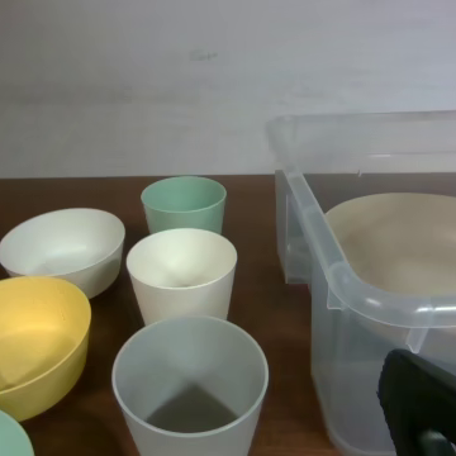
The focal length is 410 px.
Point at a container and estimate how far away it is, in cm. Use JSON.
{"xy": [424, 152], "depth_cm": 39.6}
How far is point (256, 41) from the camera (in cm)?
54.0
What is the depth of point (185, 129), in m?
0.603
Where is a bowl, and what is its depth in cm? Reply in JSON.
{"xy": [17, 322], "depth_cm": 34.3}
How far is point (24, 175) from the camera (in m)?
0.658
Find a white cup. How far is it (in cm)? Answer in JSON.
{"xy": [180, 261], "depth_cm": 33.1}
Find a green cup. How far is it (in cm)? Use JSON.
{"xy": [185, 198], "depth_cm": 41.1}
